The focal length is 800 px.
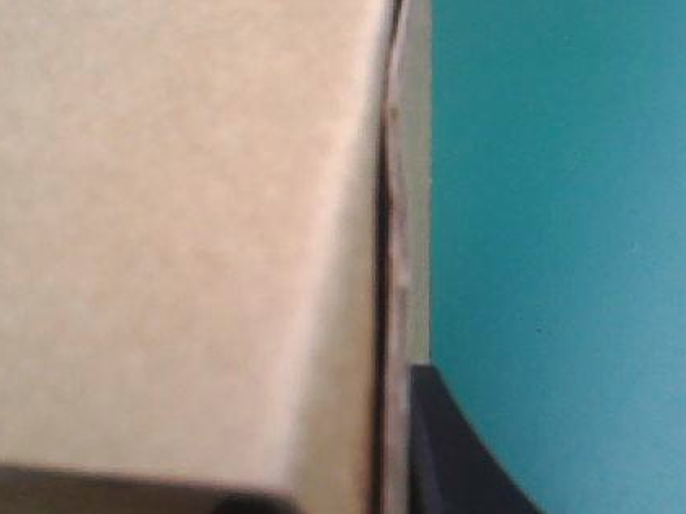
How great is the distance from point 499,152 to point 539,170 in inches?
0.65

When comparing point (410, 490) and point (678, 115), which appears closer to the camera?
point (410, 490)

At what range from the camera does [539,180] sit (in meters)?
0.274

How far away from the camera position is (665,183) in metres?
0.261

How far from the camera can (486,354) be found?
0.248 meters

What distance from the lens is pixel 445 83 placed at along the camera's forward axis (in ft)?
1.000

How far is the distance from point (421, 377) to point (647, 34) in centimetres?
22.6

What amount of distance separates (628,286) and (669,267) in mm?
14

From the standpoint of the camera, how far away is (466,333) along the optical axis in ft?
0.831

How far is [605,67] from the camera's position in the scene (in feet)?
0.948

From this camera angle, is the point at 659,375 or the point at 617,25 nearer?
the point at 659,375

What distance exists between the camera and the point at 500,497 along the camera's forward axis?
0.085 metres

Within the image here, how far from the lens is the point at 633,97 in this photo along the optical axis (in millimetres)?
280

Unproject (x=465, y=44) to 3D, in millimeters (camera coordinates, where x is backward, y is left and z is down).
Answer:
(-311, -48, -84)

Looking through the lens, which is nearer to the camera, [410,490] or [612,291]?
[410,490]

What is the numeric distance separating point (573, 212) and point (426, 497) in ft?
0.642

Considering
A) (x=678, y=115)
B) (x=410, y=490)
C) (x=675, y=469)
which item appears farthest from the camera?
(x=678, y=115)

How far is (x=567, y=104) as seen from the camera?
28.5 centimetres

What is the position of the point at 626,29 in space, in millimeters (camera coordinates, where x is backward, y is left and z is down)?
(-295, -106, -85)

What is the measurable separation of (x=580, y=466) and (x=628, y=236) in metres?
0.076

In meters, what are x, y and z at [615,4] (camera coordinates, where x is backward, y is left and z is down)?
(-0.302, -0.105, -0.097)

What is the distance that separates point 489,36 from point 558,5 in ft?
0.097

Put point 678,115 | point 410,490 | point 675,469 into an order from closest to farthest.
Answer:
point 410,490 → point 675,469 → point 678,115
